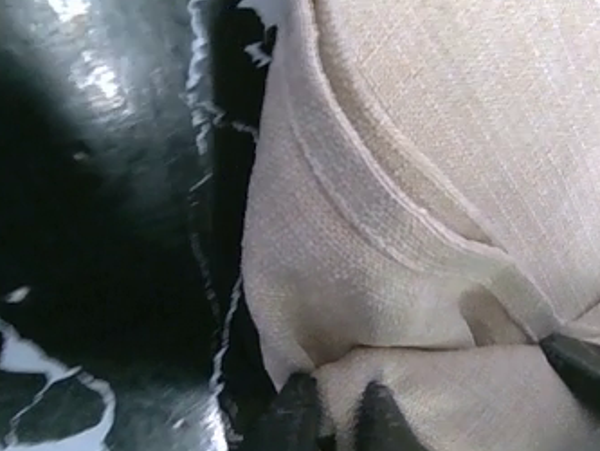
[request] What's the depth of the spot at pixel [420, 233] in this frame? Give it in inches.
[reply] Around 5.6 in.
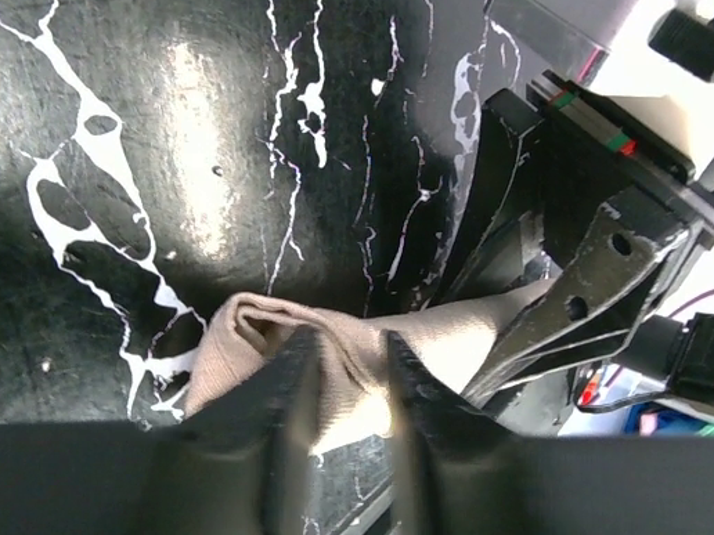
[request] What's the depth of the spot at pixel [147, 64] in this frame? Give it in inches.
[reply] Around 4.9 in.
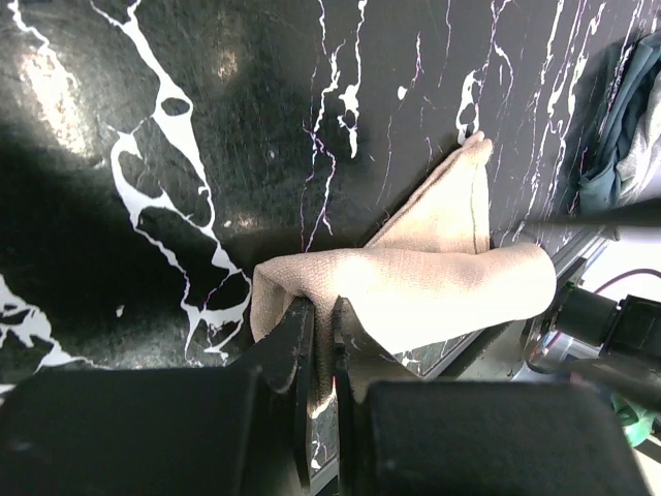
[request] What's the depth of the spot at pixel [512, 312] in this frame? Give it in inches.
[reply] Around 9.4 in.
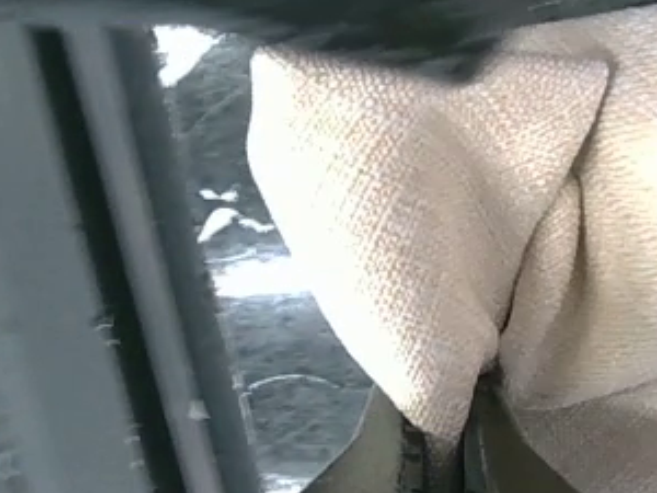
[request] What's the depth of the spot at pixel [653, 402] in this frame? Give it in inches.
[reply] Around 4.8 in.
